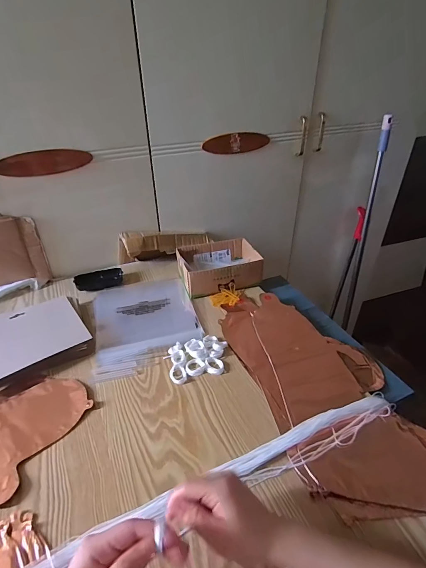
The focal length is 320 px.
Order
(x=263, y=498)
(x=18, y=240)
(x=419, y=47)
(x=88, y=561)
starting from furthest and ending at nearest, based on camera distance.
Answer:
1. (x=419, y=47)
2. (x=18, y=240)
3. (x=263, y=498)
4. (x=88, y=561)

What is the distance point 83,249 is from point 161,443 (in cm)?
54.4

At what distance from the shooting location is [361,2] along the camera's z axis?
39.42 inches

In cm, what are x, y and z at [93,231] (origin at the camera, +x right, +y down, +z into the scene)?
(-30.4, -13.3, 80.3)

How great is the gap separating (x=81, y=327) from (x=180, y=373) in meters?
0.22

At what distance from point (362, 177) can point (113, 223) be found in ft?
2.71

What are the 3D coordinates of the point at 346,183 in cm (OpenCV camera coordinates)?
(46.7, -35.0, 110.0)

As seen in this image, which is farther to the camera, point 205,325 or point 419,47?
point 419,47

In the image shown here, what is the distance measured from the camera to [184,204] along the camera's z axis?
88.0cm

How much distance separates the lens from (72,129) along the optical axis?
686 mm

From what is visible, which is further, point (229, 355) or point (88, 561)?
point (229, 355)

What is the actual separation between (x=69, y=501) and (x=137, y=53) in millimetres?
798

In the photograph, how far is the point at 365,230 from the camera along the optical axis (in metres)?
1.16

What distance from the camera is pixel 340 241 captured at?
1.22 meters

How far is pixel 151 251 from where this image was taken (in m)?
0.84

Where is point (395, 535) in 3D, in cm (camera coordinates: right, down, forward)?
(21.1, 29.1, 36.4)

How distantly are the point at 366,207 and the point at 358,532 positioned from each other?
1001 millimetres

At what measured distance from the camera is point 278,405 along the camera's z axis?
0.50 meters

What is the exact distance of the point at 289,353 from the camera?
582mm

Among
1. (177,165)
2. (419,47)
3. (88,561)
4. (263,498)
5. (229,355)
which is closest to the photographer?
(88,561)

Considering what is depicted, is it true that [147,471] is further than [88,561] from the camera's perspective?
Yes

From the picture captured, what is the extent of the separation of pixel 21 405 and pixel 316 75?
99.0 cm

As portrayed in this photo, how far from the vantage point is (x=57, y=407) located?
1.631 ft
